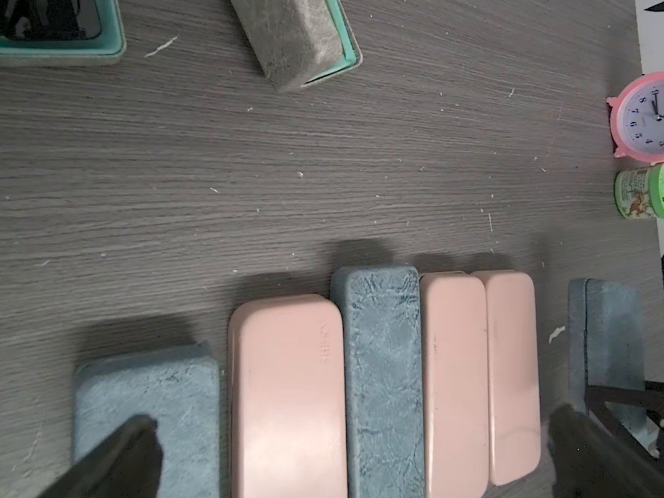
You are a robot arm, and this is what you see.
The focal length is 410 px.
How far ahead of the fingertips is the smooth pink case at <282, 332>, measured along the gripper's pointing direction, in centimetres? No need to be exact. 12 cm
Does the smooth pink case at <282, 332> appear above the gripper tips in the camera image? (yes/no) yes
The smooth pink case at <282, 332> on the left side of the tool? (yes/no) yes
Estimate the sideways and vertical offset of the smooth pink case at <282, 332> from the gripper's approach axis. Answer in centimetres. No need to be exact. left 4 cm and down 8 cm
